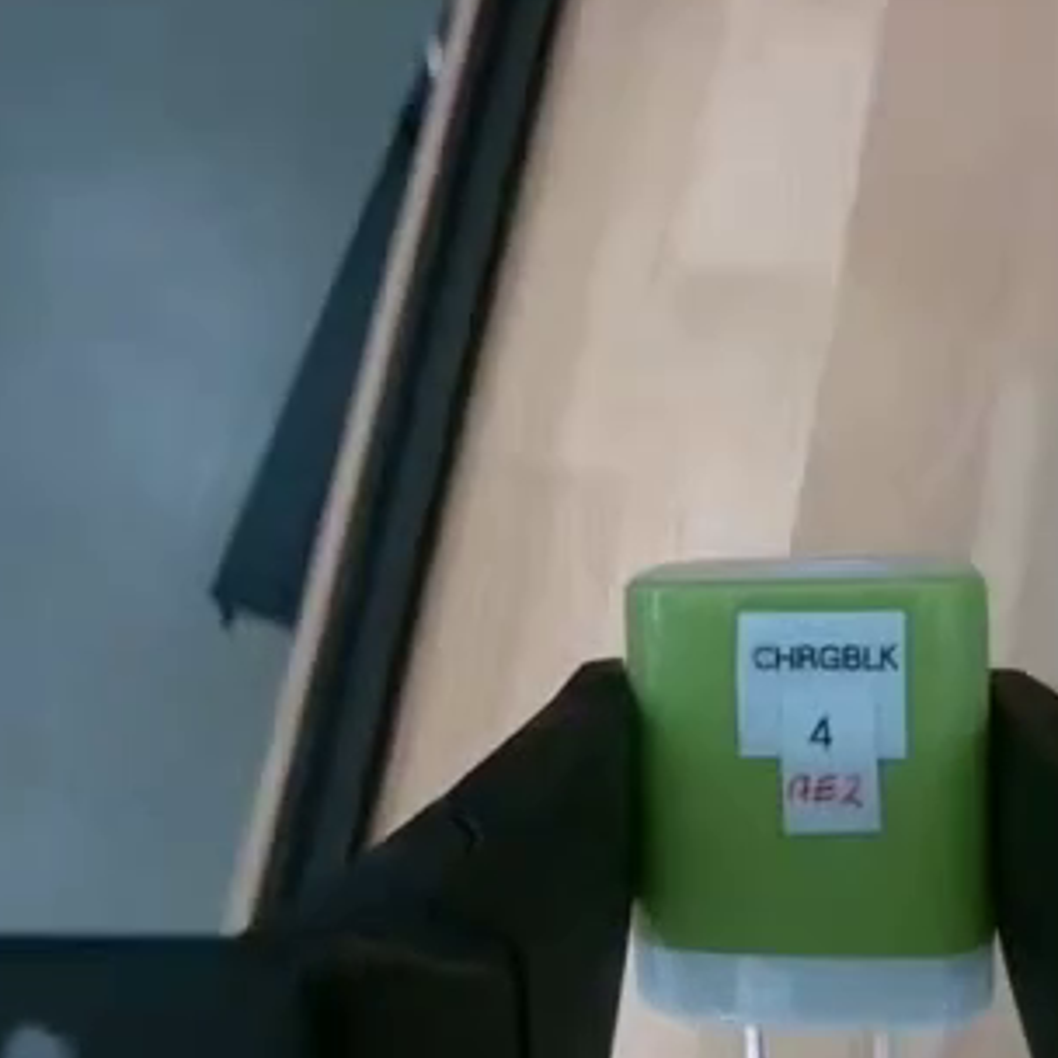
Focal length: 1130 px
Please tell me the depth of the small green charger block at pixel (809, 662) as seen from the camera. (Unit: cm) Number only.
9.1
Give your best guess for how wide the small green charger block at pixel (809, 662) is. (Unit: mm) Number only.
28
